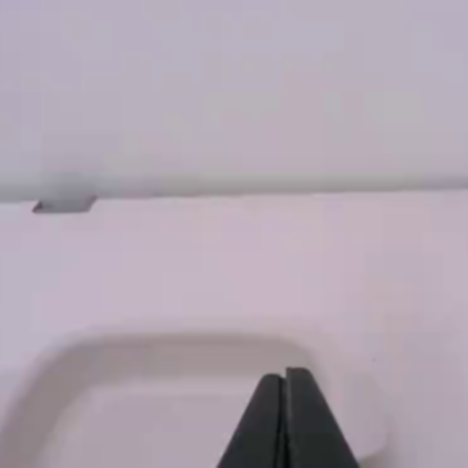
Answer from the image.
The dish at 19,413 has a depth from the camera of 28.2 cm.
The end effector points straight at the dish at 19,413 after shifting 15.4 cm left and 15.2 cm down.
